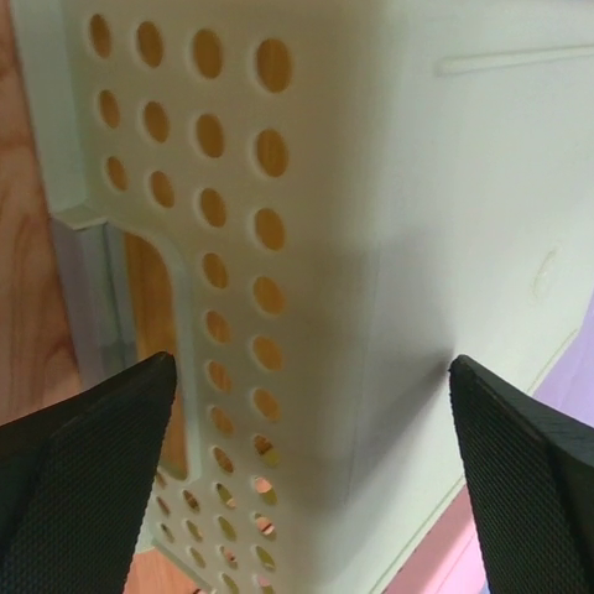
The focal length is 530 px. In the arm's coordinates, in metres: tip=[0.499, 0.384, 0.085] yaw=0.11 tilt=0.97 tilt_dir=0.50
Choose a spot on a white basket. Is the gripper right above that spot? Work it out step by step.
White basket: pixel (430, 124)
Where the gripper would land: (310, 363)
Offset right in the image ≈ -0.001 m
Offset up in the image ≈ 0.071 m
Image right, in the arm's axes = (cos(yaw), sin(yaw)) = (cos(0.11), sin(0.11)) = (0.994, 0.110)
Image up, in the arm's axes = (-sin(yaw), cos(yaw)) = (-0.110, 0.994)
Move = offset right × image right + offset up × image up = -0.001 × (0.994, 0.110) + 0.071 × (-0.110, 0.994) = (-0.009, 0.070) m
Goal = tip + move = (0.499, 0.384) + (-0.009, 0.070) = (0.490, 0.454) m
Distance to move = √((-0.009)² + 0.070²) = 0.071 m
Lined up (within 0.02 m)? 0.071 ≥ 0.02, so no
